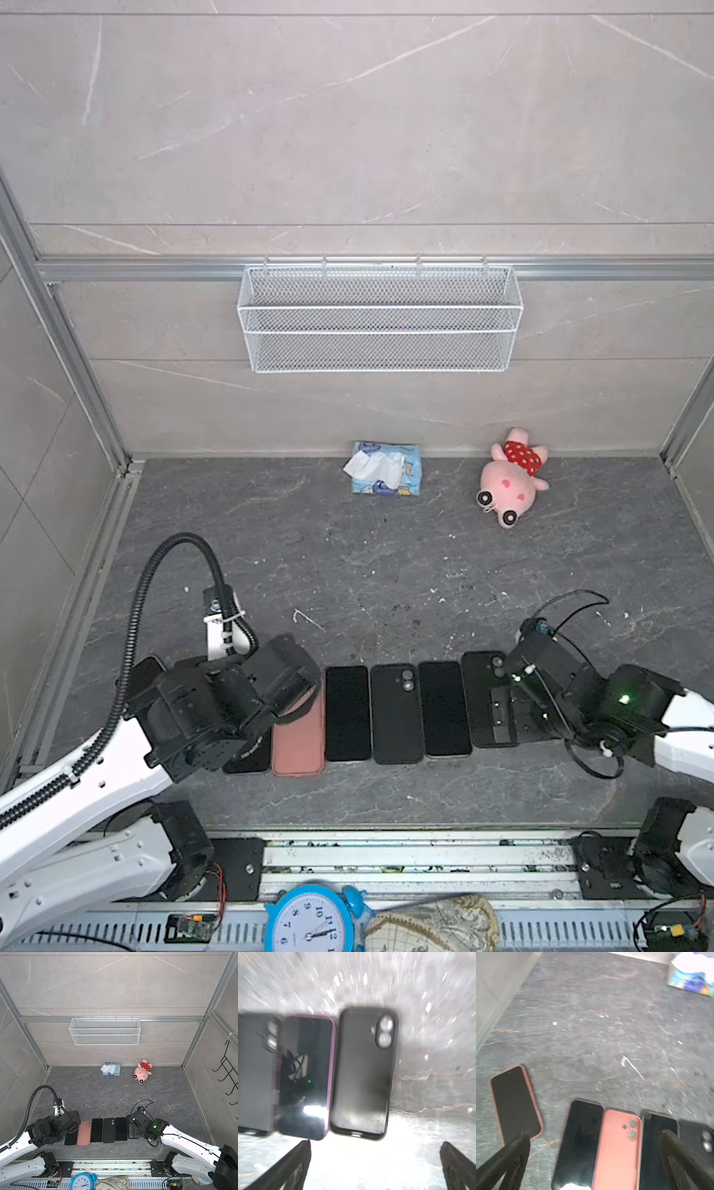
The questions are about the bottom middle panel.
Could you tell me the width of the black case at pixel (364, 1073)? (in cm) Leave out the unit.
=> 7.4
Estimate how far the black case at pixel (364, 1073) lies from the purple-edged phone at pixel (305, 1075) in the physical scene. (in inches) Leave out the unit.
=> 3.0
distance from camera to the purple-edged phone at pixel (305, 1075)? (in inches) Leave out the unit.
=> 6.8
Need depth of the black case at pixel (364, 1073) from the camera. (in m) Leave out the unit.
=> 0.168
